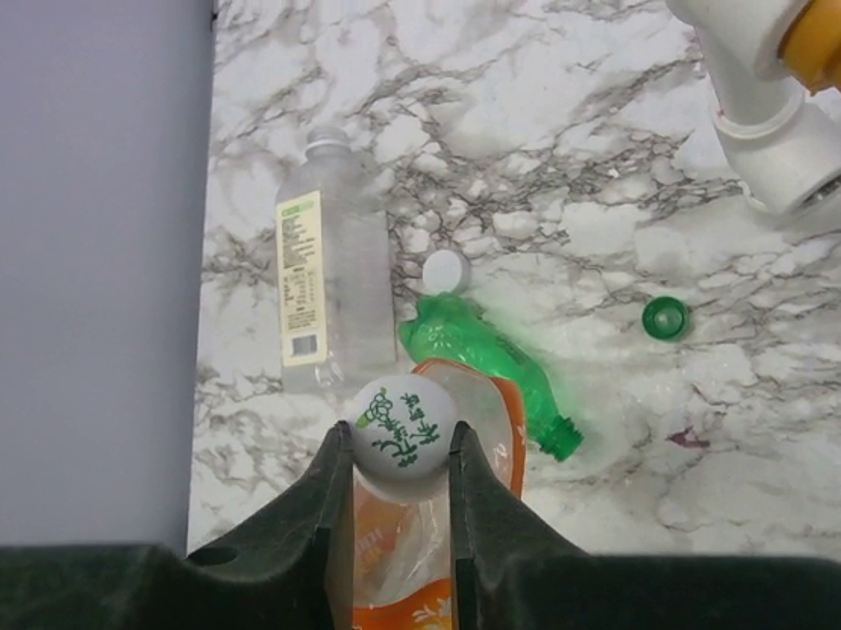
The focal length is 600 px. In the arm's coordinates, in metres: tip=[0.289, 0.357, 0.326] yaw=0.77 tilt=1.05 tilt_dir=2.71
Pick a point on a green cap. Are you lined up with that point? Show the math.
Green cap: at (664, 317)
Where the gripper would land if lowered straight down: (672, 420)
Offset right in the picture: about 0.000 m
Offset up in the picture: about 0.071 m
Picture right, in the arm's axes = (cos(yaw), sin(yaw)) = (cos(0.77), sin(0.77)) = (0.718, 0.696)
Picture up, in the arm's axes = (-sin(yaw), cos(yaw)) = (-0.696, 0.718)
Move = offset right * picture right + offset up * picture up = 0.000 * (0.718, 0.696) + 0.071 * (-0.696, 0.718) = (-0.049, 0.051) m
Target = tip + move = (0.289, 0.357) + (-0.049, 0.051) = (0.240, 0.408) m
Length of the move = sqrt((-0.049)^2 + 0.051^2) = 0.071 m
Lined up (within 0.02 m)? 0.071 >= 0.02, so no
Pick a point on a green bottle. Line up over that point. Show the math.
Green bottle: at (449, 329)
Where the gripper would land if lowered straight down: (672, 420)
Offset right in the picture: about -0.143 m
Offset up in the picture: about 0.069 m
Picture right, in the arm's axes = (cos(yaw), sin(yaw)) = (cos(0.77), sin(0.77)) = (0.718, 0.696)
Picture up, in the arm's axes = (-sin(yaw), cos(yaw)) = (-0.696, 0.718)
Move = offset right * picture right + offset up * picture up = -0.143 * (0.718, 0.696) + 0.069 * (-0.696, 0.718) = (-0.151, -0.050) m
Target = tip + move = (0.289, 0.357) + (-0.151, -0.050) = (0.138, 0.307) m
Length of the move = sqrt((-0.151)^2 + (-0.050)^2) = 0.159 m
Lined up before moving (within 0.02 m)? 0.159 >= 0.02, so no
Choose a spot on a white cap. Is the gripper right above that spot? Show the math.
White cap: at (446, 268)
Where the gripper would land if lowered straight down: (672, 420)
Offset right in the picture: about -0.170 m
Offset up in the picture: about 0.127 m
Picture right, in the arm's axes = (cos(yaw), sin(yaw)) = (cos(0.77), sin(0.77)) = (0.718, 0.696)
Picture up, in the arm's axes = (-sin(yaw), cos(yaw)) = (-0.696, 0.718)
Move = offset right * picture right + offset up * picture up = -0.170 * (0.718, 0.696) + 0.127 * (-0.696, 0.718) = (-0.210, -0.027) m
Target = tip + move = (0.289, 0.357) + (-0.210, -0.027) = (0.079, 0.330) m
Length of the move = sqrt((-0.210)^2 + (-0.027)^2) = 0.212 m
Lined up (within 0.02 m)? 0.212 >= 0.02, so no
